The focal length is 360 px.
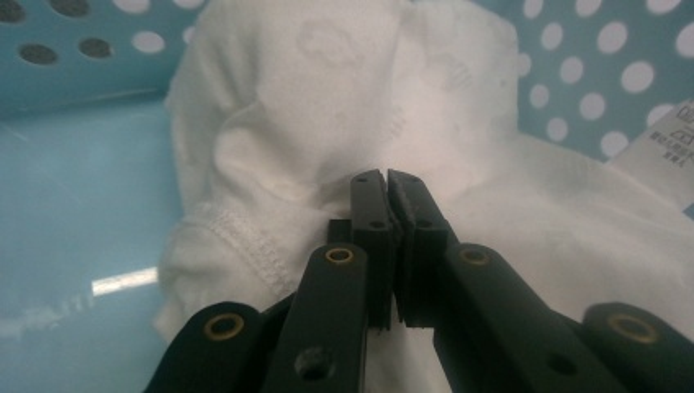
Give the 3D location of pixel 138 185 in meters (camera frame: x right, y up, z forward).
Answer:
(-0.070, 0.004, 0.119)

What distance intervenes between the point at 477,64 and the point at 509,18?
0.093 feet

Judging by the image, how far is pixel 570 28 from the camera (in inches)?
4.81

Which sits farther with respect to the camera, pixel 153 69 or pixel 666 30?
pixel 153 69

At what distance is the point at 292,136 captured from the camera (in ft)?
0.26

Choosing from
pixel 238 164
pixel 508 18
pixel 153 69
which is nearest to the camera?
pixel 238 164

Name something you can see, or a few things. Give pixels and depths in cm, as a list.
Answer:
- white cloth (328,105): 8.3 cm
- basket wall (573,74): 12.4 cm
- white printed label (666,148): 10.3 cm

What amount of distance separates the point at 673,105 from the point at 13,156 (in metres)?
0.20

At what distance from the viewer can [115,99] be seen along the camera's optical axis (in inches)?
4.87

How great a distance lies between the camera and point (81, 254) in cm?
10.9

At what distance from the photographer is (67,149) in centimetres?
11.7

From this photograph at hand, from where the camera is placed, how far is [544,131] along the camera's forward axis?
5.40 inches

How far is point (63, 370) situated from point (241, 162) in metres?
0.08

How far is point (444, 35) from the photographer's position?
0.12 m

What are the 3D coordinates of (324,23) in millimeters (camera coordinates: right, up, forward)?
(-5, 41, 84)

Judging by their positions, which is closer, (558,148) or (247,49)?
(247,49)

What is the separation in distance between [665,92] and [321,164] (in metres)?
0.10

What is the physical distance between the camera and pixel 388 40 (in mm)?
94
